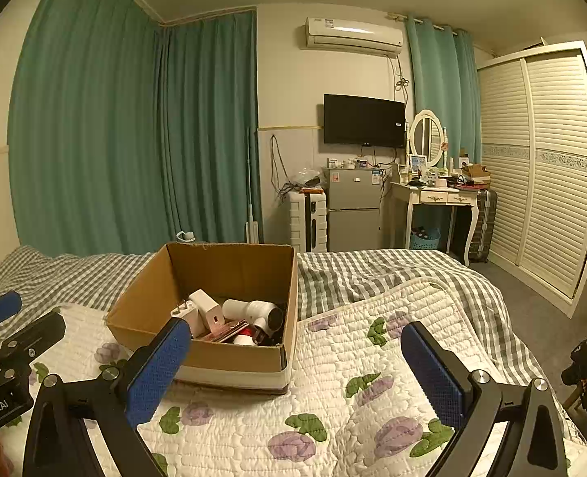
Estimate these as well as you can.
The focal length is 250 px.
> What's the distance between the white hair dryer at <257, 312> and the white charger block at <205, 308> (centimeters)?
7.7
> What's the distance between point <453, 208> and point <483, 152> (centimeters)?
74.2
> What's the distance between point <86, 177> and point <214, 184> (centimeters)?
121.6
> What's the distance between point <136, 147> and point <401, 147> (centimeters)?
223.4
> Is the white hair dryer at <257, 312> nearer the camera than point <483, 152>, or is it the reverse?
white hair dryer at <257, 312>
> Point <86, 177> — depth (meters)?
1.072
